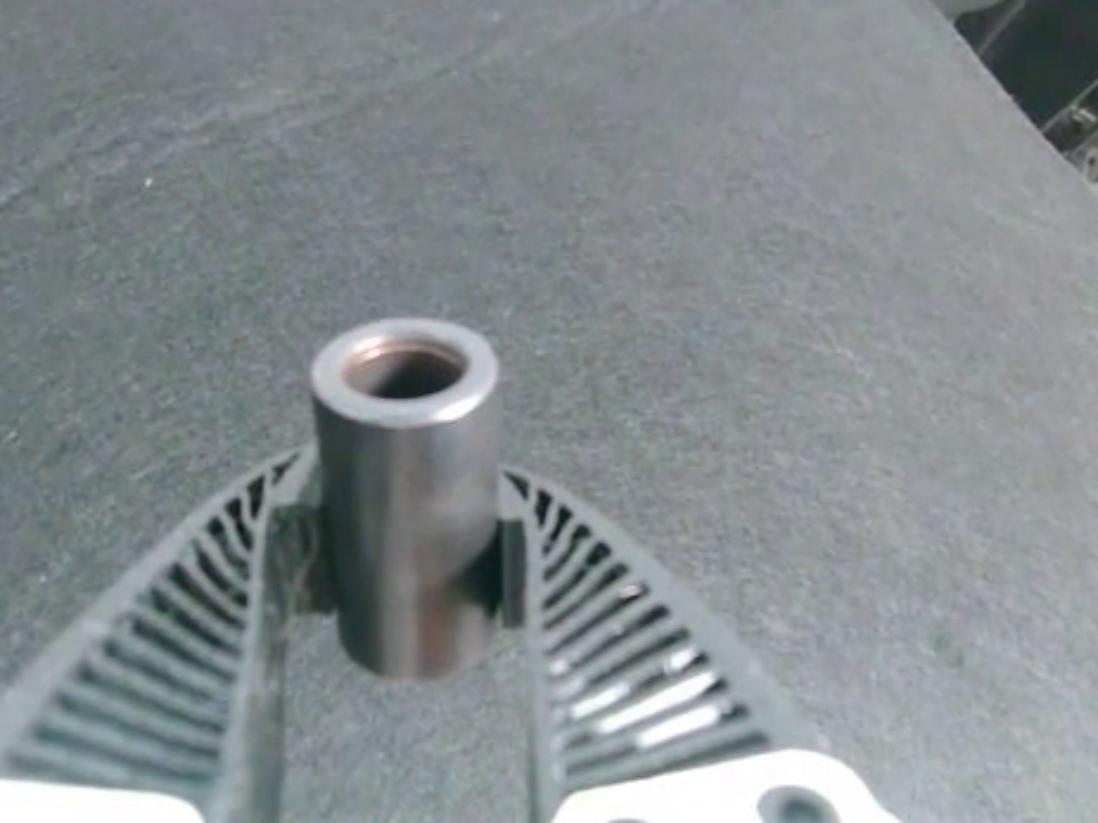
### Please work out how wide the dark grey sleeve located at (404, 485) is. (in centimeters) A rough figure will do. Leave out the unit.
2

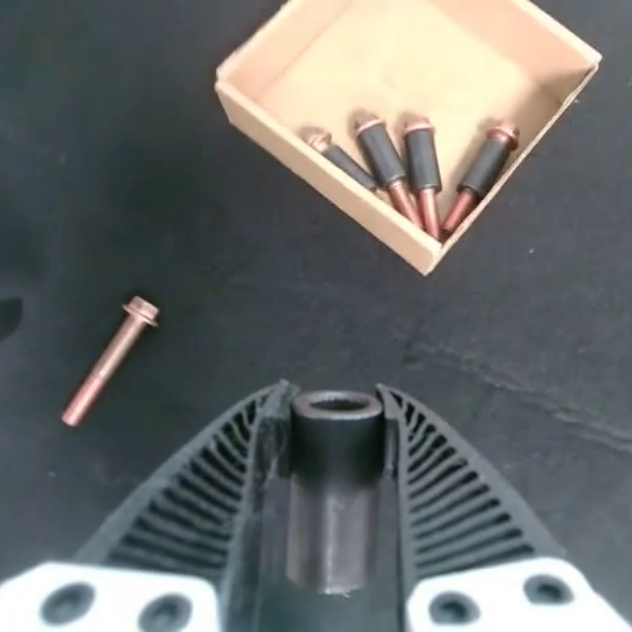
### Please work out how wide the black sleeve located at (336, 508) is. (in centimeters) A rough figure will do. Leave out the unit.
2

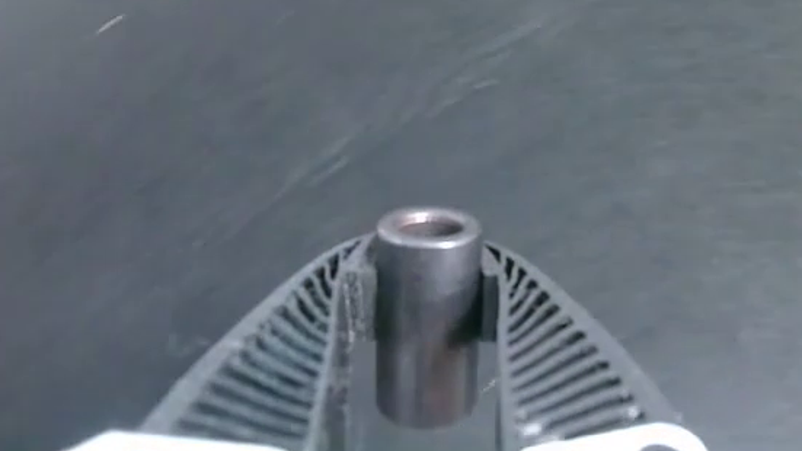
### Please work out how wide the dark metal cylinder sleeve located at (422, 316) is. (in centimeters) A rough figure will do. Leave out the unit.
2

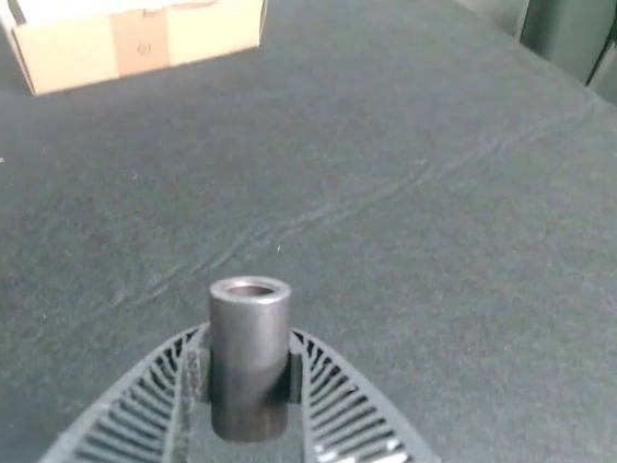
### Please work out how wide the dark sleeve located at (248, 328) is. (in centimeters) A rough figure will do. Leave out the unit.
2

